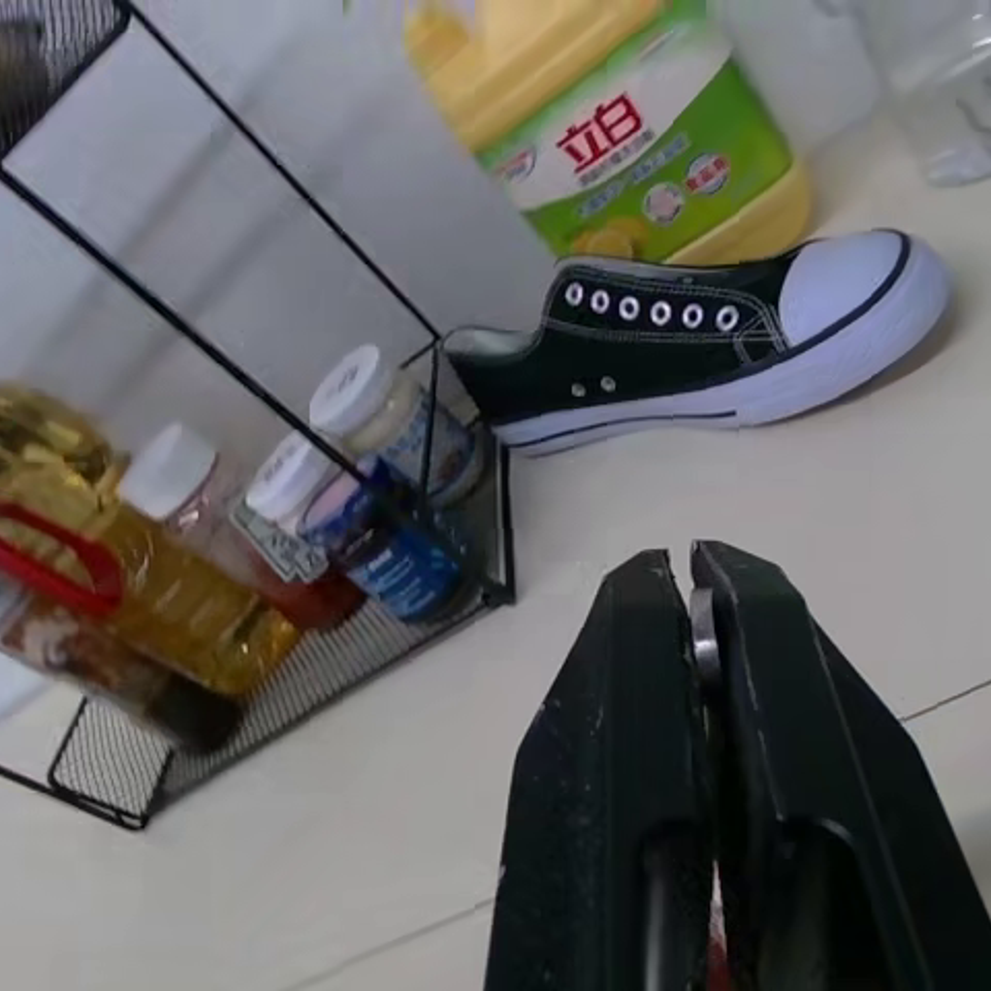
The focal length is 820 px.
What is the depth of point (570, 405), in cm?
44.3
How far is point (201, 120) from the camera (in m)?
0.49
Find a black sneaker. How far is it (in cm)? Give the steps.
Location: (702, 331)
Edge pixels: (691, 270), (710, 424)
Apparent size = √((710 - 691)² + (424 - 270)²) = 155 px
Real size ≈ 7.3 cm
Depth = focal length · real size / apparent size = 820 · 7.3 / 155 = 38.6 cm
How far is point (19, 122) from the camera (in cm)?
33.1
